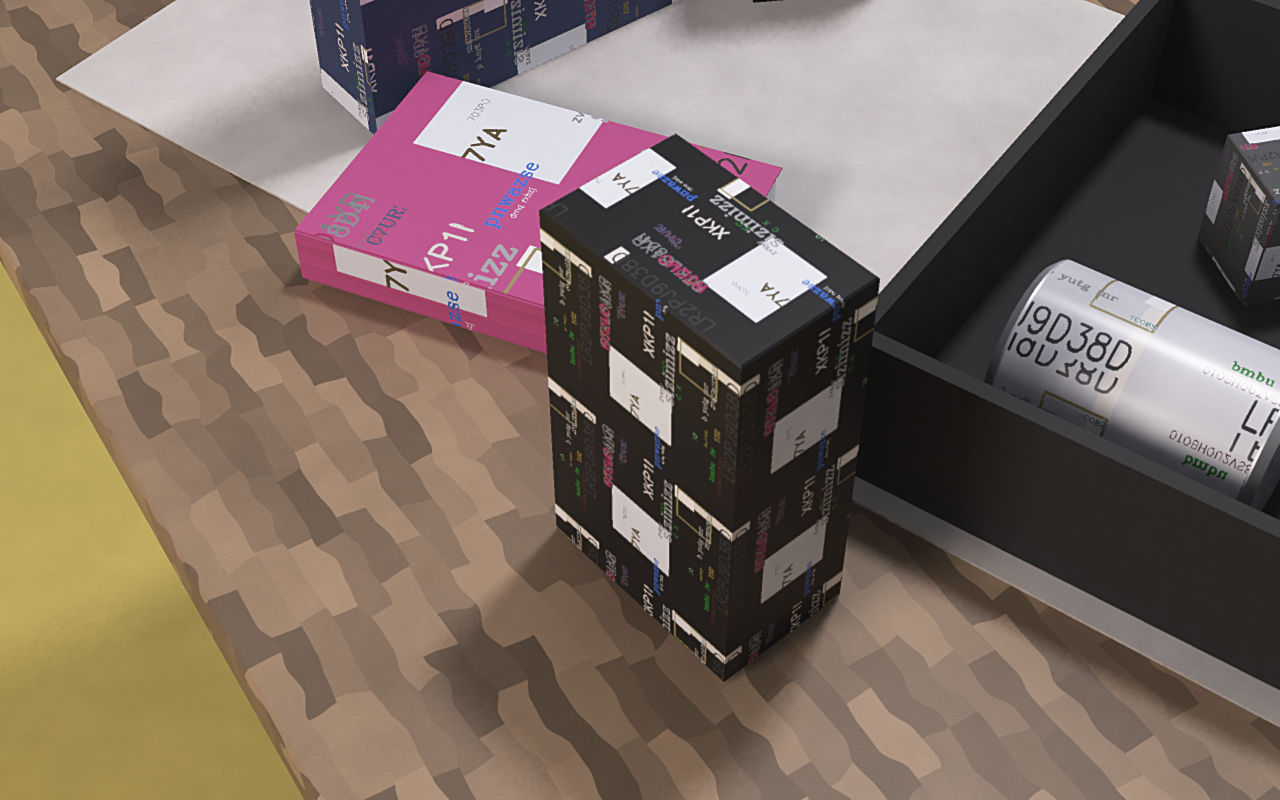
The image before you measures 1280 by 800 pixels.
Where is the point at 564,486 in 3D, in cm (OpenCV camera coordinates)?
(-2.9, 3.3, 70.3)

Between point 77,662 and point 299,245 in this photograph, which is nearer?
point 299,245

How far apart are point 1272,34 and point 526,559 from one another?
427 mm

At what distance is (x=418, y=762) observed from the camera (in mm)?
657

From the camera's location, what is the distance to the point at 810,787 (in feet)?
2.13

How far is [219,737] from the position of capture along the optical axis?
1.46 m

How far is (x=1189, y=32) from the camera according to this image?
873 mm

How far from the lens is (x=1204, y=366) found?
26.87 inches

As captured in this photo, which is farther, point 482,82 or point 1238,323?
point 482,82

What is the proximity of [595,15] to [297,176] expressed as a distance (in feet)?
0.58

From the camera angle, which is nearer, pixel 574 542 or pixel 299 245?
pixel 574 542

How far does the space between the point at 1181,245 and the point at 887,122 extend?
15.5 centimetres

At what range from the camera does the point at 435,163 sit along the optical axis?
0.84 meters

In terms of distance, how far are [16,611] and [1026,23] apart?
1005mm

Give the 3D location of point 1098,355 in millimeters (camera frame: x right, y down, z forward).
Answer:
(173, -17, 694)

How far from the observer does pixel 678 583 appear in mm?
667

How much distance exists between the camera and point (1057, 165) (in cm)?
81.9

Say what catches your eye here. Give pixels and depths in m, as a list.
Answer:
- box [704,397]: 0.584 m
